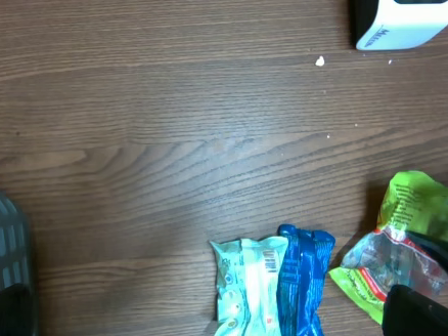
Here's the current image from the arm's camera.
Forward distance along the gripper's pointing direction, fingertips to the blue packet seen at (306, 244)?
For the fingertips to be even with the blue packet seen at (306, 244), the arm must advance 8.9 inches.

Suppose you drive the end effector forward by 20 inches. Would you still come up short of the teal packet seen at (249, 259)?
no

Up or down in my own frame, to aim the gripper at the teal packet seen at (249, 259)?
In the tool frame, the vertical direction toward the teal packet seen at (249, 259) is down.

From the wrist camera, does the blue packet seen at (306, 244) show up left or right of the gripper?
In the photo, the blue packet seen at (306, 244) is found to the right of the gripper.

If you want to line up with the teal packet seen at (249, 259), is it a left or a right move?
Relative to my fingers, the teal packet seen at (249, 259) is on my right.

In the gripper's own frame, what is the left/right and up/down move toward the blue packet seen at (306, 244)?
Aligning the claw with the blue packet seen at (306, 244) in the gripper's frame takes 4.4 inches to the right and 5.7 inches down.

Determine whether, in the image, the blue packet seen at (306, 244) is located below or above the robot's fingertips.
In the image, the blue packet seen at (306, 244) is above the robot's fingertips.

